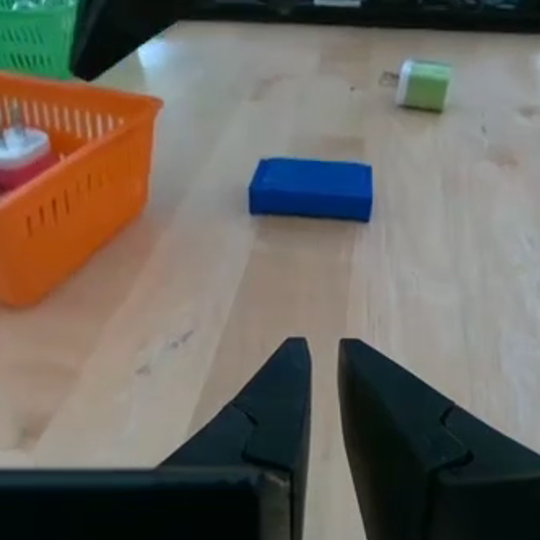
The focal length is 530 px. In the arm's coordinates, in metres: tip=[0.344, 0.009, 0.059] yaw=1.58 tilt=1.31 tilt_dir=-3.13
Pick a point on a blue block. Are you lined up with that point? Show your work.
Blue block: pixel (311, 189)
Going straight down, the gripper lands at: (308, 522)
Gap right in the picture ≈ 0.008 m
Gap up in the picture ≈ 0.156 m
Picture right, in the arm's axes = (cos(yaw), sin(yaw)) = (cos(1.58), sin(1.58)) = (-0.009, 1.000)
Picture up, in the arm's axes = (-sin(yaw), cos(yaw)) = (-1.000, -0.009)
Move = gap right * picture right + gap up * picture up = 0.008 * (-0.009, 1.000) + 0.156 * (-1.000, -0.009) = (-0.156, 0.007) m
Goal = tip + move = (0.344, 0.009) + (-0.156, 0.007) = (0.188, 0.016) m
Distance to move = sqrt((-0.156)^2 + 0.007^2) = 0.156 m
Lined up (within 0.02 m)? 0.156 >= 0.02, so no
